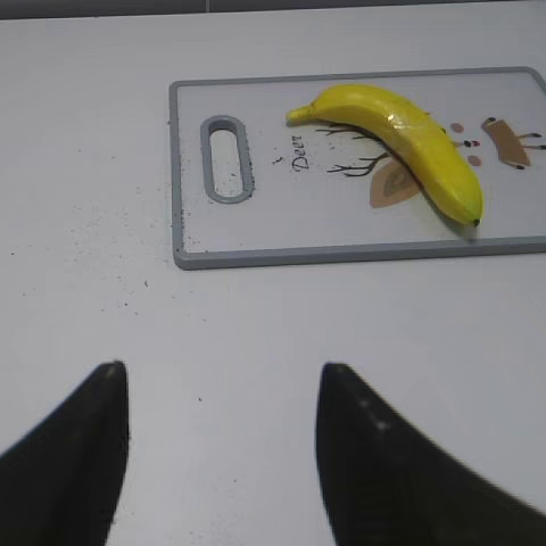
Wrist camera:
In which direction and by how much should the end effector translate sideways to align with the cutting board at (x=333, y=239)?
right 8.8 cm
Please tell me the depth of the cutting board at (x=333, y=239) as seen from the camera.
approx. 42.2 cm
